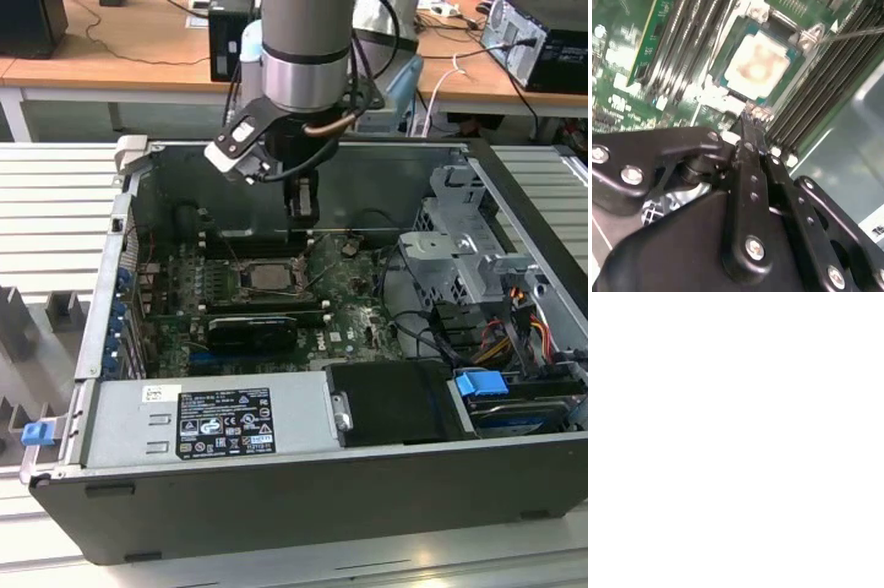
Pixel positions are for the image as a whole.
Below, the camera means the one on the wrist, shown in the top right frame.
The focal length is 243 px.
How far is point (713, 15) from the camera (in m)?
0.179
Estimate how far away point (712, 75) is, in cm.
20.3
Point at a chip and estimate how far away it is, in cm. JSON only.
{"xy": [756, 64], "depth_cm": 19.4}
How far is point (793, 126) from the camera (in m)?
0.232
